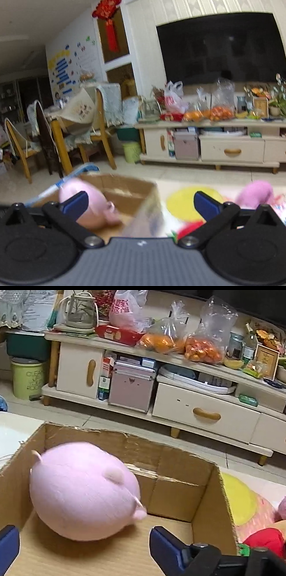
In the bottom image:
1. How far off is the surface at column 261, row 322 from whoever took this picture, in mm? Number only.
1170
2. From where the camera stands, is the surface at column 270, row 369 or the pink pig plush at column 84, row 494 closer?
pink pig plush at column 84, row 494
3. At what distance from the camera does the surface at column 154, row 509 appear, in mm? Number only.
299
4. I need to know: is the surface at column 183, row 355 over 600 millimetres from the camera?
Yes
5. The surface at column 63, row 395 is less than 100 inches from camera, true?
Yes
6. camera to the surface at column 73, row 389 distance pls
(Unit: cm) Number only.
125.8
